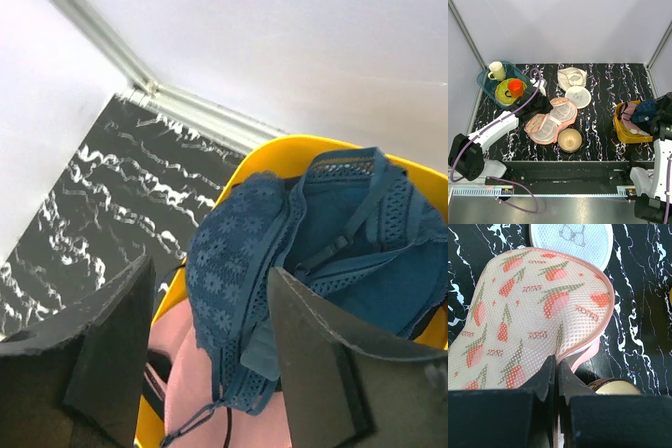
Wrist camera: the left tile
(1) Camera-to-spot at pixel column 127, row 318 range? Use a full sentence.
Solution: The z-distance from the camera to the spot at pixel column 127, row 318 is 87mm.
(2) Guess how far the spot at pixel column 36, row 70 is from the lens. Use a full sentence.
Solution: Measured from the camera, the spot at pixel column 36, row 70 is 546mm away.
(3) How far do you reckon the spot at pixel column 127, row 318 is from the spot at pixel column 222, row 149? Use a full sentence.
Solution: From the spot at pixel column 127, row 318 to the spot at pixel column 222, row 149 it is 447mm.
